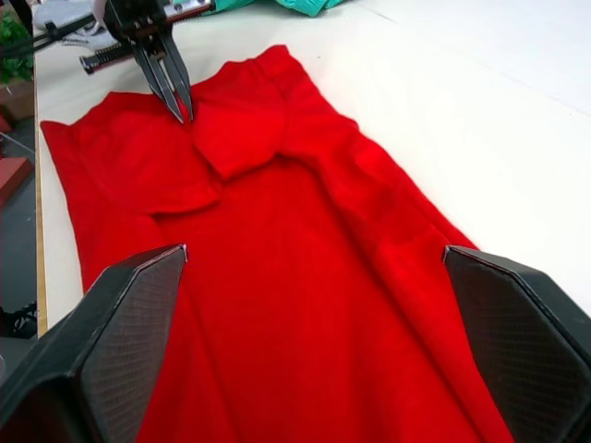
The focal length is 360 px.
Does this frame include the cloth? yes
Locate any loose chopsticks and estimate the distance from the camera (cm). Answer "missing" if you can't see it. missing
